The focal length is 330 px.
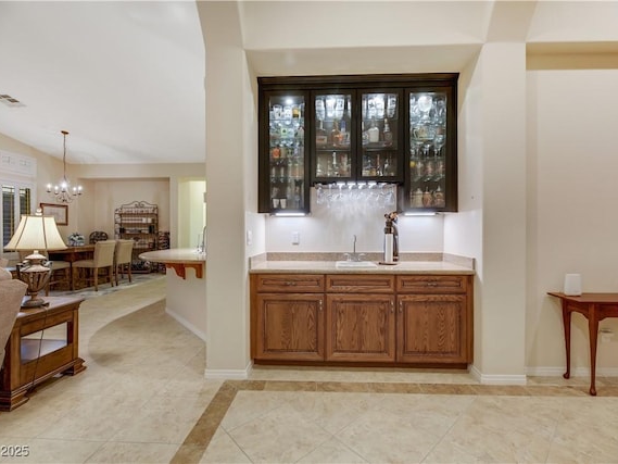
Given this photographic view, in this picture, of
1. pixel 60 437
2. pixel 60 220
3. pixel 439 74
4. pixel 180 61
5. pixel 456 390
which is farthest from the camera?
pixel 60 220

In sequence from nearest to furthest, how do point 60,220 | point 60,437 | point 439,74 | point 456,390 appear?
point 60,437
point 456,390
point 439,74
point 60,220

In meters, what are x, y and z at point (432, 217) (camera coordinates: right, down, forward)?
(1.29, -0.15, 3.35)

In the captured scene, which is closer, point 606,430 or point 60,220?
point 606,430

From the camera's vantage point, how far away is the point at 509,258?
259cm

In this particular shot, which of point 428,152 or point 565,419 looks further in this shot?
point 428,152

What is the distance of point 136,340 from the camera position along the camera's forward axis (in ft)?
12.1

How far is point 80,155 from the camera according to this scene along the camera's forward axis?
8.00 metres

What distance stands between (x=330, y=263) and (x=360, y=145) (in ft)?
3.87

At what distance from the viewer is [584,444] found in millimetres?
1862

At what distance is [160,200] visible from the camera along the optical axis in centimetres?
923

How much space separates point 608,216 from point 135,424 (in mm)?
3899

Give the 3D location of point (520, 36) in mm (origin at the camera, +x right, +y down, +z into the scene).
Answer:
(1667, -1537, 2530)

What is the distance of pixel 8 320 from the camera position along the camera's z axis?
6.54 feet

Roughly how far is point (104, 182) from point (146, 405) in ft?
28.8

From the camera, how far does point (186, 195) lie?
343 inches

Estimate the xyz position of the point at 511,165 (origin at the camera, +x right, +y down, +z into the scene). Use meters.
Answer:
(1.62, -0.53, 2.58)

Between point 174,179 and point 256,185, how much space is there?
6.07m

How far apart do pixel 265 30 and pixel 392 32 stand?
3.33 feet

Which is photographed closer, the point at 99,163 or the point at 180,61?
the point at 180,61

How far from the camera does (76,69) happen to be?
459 centimetres

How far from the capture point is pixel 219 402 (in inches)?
92.5

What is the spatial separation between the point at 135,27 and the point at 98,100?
2.35m
